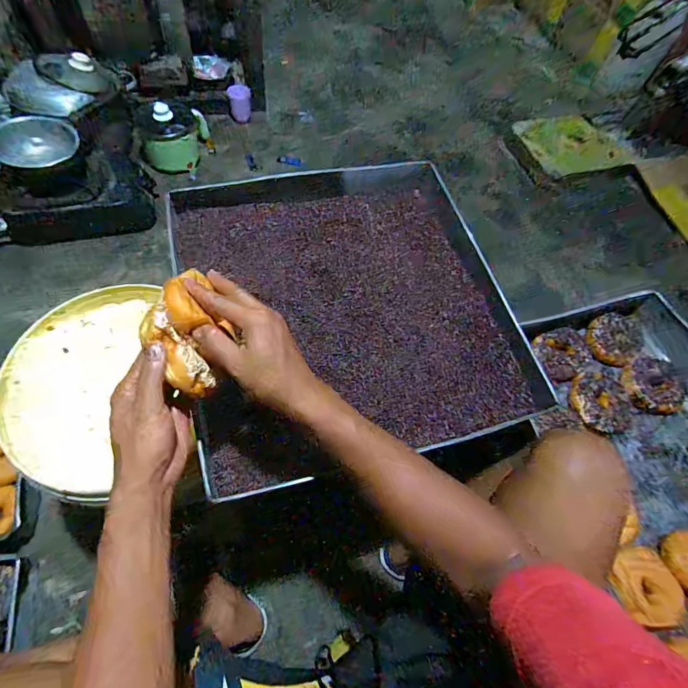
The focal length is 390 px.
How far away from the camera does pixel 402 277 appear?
62.7 cm

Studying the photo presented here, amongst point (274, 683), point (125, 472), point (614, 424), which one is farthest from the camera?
point (614, 424)

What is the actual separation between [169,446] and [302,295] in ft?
1.006

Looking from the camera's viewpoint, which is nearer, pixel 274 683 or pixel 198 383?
pixel 198 383

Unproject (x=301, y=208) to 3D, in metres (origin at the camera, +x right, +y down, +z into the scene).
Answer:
(-0.073, -0.236, 0.680)

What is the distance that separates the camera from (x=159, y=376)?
34.3 centimetres

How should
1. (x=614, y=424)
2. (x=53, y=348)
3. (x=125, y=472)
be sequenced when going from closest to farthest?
(x=125, y=472) < (x=53, y=348) < (x=614, y=424)

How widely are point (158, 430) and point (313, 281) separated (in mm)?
332

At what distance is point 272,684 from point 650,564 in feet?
1.805

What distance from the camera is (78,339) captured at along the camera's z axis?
1.894 ft

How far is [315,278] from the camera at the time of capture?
0.599 meters

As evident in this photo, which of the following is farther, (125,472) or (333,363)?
(333,363)

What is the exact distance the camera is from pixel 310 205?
685mm

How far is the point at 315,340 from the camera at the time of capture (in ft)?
1.828

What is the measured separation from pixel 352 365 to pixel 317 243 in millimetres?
228

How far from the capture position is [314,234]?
0.663 m

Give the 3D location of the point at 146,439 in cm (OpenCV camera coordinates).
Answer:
(-16.8, 8.1, 32.7)

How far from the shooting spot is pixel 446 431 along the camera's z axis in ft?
1.716

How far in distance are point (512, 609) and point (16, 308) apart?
123.3 cm

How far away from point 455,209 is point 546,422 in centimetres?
37.2

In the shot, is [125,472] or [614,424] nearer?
[125,472]

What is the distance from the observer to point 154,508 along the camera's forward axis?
32.6 centimetres

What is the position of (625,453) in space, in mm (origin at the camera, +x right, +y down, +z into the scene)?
(468, 181, 668)
